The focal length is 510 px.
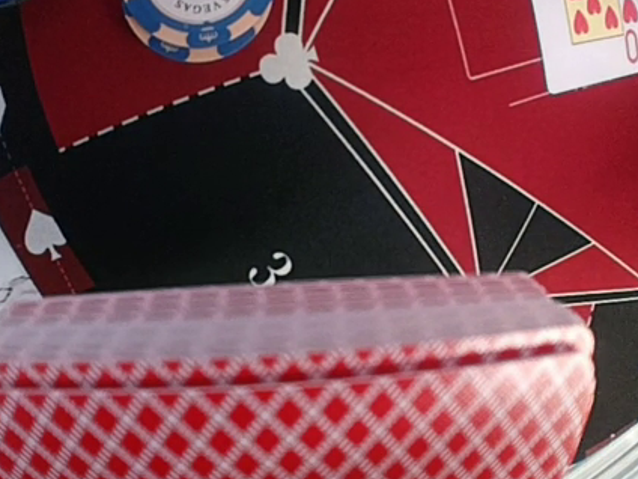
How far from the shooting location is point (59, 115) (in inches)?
4.99

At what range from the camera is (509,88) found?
16.3cm

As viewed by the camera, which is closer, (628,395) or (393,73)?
(393,73)

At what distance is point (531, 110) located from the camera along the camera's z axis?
168 millimetres

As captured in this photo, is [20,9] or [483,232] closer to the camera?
[20,9]

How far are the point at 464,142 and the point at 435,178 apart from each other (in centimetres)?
1.6

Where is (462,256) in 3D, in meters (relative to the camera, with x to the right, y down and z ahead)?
(0.052, 0.006, 0.178)

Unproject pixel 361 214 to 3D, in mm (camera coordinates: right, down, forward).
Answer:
(14, -8, 162)

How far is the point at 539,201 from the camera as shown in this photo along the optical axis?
0.592ft

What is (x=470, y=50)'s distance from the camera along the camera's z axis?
6.08 inches

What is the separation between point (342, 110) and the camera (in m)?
0.149

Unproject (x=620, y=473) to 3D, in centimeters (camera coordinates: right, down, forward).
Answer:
(20.8, 15.6, 28.0)

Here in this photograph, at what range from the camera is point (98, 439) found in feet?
0.125

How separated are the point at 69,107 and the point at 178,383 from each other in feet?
0.383

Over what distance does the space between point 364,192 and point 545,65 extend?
82mm

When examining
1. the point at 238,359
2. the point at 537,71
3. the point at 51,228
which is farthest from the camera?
the point at 537,71

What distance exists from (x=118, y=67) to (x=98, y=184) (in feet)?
0.112

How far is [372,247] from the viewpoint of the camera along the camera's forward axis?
0.547ft

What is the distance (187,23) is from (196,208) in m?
0.054

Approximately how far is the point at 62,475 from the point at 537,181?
0.179 meters

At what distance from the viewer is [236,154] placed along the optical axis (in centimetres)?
14.5

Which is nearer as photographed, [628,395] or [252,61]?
[252,61]

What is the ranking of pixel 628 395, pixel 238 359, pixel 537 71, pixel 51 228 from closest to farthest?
pixel 238 359 → pixel 51 228 → pixel 537 71 → pixel 628 395
